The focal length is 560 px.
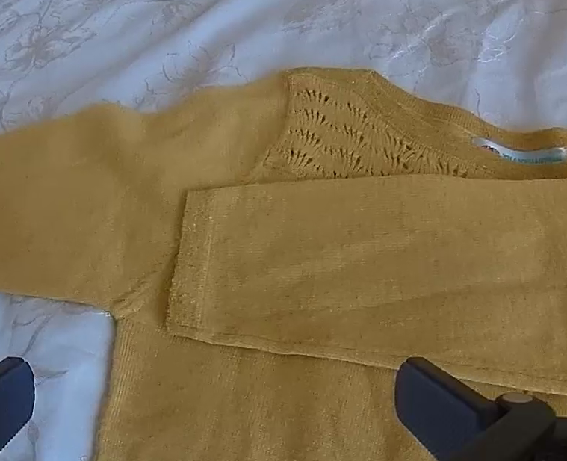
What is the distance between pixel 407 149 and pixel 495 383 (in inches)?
5.22

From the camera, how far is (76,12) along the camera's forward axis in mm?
431

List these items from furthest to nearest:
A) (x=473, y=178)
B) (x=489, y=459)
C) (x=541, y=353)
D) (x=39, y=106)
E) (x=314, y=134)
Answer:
1. (x=39, y=106)
2. (x=314, y=134)
3. (x=473, y=178)
4. (x=541, y=353)
5. (x=489, y=459)

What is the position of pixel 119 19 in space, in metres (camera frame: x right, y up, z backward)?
(-0.129, 0.173, -0.414)

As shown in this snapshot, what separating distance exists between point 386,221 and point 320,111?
8.1cm

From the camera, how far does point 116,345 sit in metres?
0.27

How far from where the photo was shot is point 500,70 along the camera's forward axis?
0.32 m

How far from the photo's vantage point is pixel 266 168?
1.008 ft

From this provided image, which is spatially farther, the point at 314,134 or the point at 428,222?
the point at 314,134

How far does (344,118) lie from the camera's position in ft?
1.03

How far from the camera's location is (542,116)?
29.7cm

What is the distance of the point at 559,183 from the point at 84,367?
0.869 ft

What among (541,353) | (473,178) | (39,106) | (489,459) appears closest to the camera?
(489,459)

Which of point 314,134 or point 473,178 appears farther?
point 314,134

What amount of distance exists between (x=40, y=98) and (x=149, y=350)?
0.746 ft

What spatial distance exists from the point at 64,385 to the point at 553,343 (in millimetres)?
240

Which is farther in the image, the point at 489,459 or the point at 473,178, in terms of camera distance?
the point at 473,178

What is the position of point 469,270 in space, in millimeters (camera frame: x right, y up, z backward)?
(89, -19, -255)

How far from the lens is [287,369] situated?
0.829 ft

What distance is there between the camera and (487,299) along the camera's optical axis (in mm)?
247

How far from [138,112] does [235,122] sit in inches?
2.88

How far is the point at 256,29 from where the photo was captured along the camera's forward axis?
370mm

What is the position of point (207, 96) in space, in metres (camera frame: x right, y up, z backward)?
(-0.047, 0.084, -0.340)
